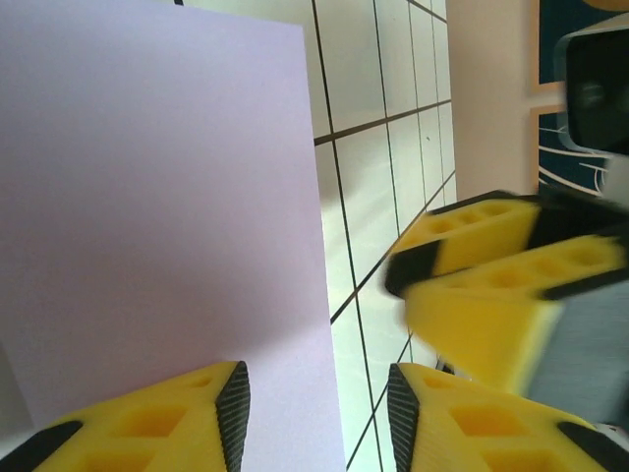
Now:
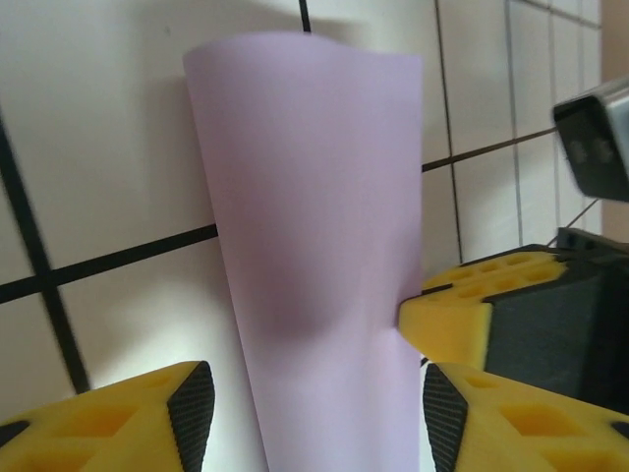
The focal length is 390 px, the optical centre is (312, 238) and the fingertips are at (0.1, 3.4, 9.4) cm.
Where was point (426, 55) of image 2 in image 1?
[306, 28]
